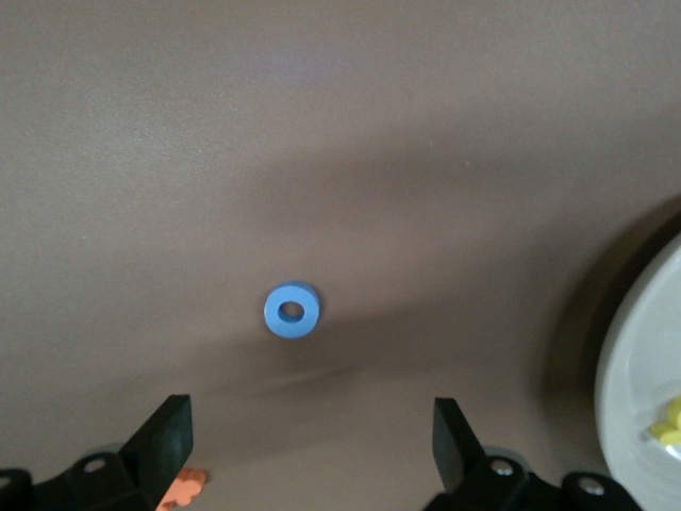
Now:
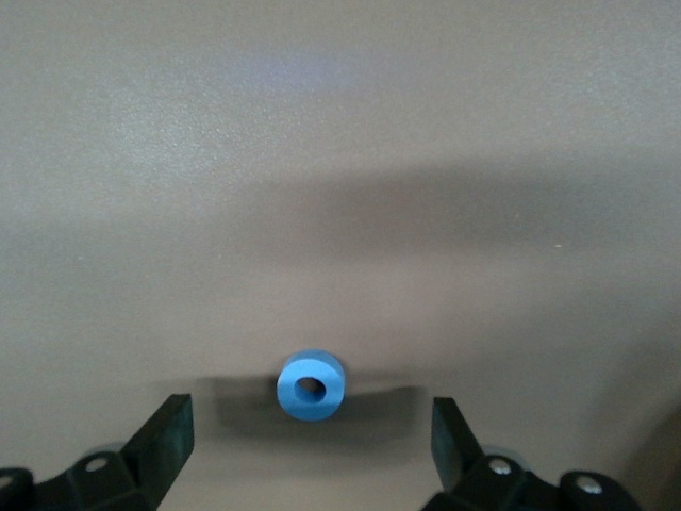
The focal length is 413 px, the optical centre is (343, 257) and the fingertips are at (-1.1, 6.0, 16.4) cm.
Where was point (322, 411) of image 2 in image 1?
[301, 329]
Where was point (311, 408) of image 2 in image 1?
[291, 327]
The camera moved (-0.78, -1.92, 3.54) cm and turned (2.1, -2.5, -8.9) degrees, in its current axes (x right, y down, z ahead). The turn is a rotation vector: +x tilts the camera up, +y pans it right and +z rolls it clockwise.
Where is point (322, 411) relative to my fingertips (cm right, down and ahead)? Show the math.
Match in image 1: (301, 329)
Lens distortion: small
Corrected for the turn = (301, 329) rotated by (-2.1, 2.5, 8.9) degrees = (307, 338)
Shift in y = 338 - 411 = -73 px
Pixels from centre = 338 - 257 = 81 px
Depth = (focal length * move down - pixels from centre * move ahead) / shift = (413 * (-1.92) - 81 * 3.54) / (-73) = (-792.96 - 286.74) / (-73) = -1079.7 / (-73) = 14.8 cm
Right of the camera = (x - centre x) * depth / focal length = (322 - 343) * 14.8 / 413 = -0.8 cm
Down from the camera = (y - centre y) * depth / focal length = (411 - 257) * 14.8 / 413 = 5.5 cm
From the fingertips = (right, down, depth) - fingertips = (-0.8, 5.5, 14.8) - (-1.1, 6.0, 16.4) = (0.3, -0.5, -1.6) cm
Would the fingertips close on that exact spot? yes
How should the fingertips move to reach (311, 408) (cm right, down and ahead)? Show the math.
Match in image 1: (291, 327)
Lens distortion: small
Corrected for the turn = (291, 327) rotated by (-2.1, 2.5, 8.9) degrees = (297, 335)
Shift in y = 335 - 408 = -73 px
Pixels from centre = 335 - 257 = 78 px
Depth = (focal length * move down - pixels from centre * move ahead) / shift = (413 * (-1.92) - 78 * 3.54) / (-73) = (-792.96 - 276.12) / (-73) = -1069.08 / (-73) = 14.6 cm
Right of the camera = (x - centre x) * depth / focal length = (311 - 343) * 14.6 / 413 = -1.1 cm
Down from the camera = (y - centre y) * depth / focal length = (408 - 257) * 14.6 / 413 = 5.3 cm
From the fingertips = (right, down, depth) - fingertips = (-1.1, 5.3, 14.6) - (-1.1, 6.0, 16.4) = (0.0, -0.7, -1.8) cm
Would the fingertips close on that exact spot? yes
